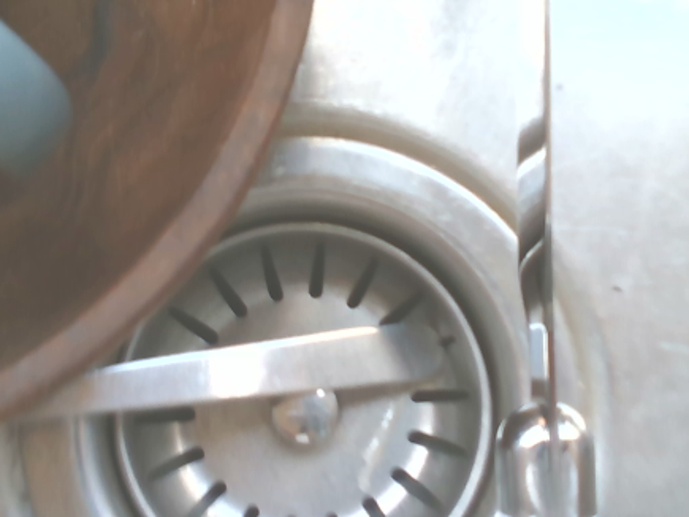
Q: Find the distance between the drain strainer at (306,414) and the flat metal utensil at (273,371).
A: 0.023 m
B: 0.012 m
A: B
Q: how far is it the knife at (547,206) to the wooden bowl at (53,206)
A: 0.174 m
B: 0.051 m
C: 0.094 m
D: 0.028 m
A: C
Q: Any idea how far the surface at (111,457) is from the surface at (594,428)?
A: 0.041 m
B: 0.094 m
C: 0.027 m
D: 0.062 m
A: B
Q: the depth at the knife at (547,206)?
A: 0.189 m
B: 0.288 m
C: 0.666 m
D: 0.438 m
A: A
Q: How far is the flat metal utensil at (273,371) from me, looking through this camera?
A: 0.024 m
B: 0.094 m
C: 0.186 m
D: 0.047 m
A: C
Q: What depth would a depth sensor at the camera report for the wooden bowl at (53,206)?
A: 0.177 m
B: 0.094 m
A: A
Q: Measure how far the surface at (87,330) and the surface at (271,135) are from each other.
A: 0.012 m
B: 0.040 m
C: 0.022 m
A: B
